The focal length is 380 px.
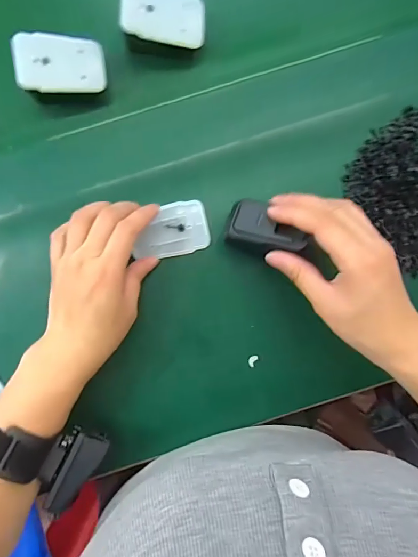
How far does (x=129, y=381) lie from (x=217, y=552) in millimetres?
178

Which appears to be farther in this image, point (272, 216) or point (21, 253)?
point (21, 253)

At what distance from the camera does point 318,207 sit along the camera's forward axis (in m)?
0.287

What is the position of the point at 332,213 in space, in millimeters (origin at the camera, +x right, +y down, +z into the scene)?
(87, -46, 283)

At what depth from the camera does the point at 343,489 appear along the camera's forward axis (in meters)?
0.214

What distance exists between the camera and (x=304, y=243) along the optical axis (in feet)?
0.987

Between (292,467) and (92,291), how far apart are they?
0.175 metres

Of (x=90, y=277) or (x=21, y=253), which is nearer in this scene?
(x=90, y=277)

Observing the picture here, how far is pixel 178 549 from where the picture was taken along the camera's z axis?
0.187 metres

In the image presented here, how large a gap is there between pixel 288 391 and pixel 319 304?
10.3cm

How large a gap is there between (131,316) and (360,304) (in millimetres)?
168

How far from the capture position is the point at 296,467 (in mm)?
223

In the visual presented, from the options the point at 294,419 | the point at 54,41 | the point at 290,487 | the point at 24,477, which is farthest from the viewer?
the point at 294,419

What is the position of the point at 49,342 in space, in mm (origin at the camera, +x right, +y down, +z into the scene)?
(-120, 48, 282)

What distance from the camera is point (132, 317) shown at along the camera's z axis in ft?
0.995

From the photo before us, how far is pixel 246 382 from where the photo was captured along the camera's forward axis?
13.91 inches

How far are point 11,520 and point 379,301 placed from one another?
31.7 centimetres

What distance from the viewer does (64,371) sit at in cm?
27.2

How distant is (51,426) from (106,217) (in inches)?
6.33

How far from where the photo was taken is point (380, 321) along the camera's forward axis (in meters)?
0.269

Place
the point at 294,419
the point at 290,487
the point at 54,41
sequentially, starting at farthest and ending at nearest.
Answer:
the point at 294,419 → the point at 54,41 → the point at 290,487

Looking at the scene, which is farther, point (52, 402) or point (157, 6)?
point (157, 6)

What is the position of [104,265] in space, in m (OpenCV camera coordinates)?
(-0.077, -0.009, 0.277)
